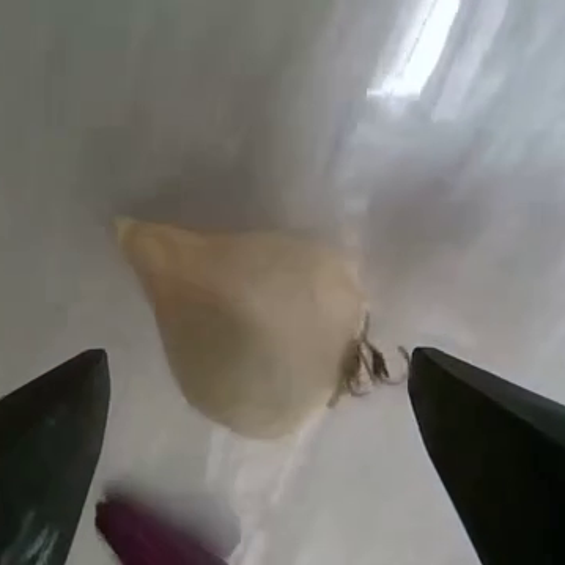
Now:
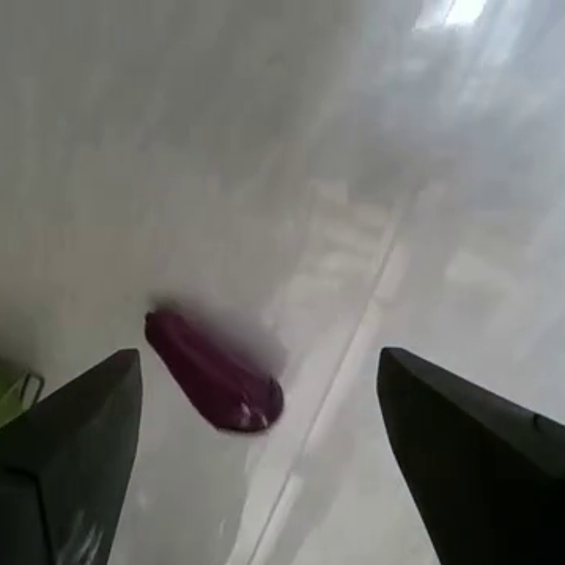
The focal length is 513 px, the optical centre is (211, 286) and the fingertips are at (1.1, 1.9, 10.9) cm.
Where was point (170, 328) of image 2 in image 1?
[120, 523]
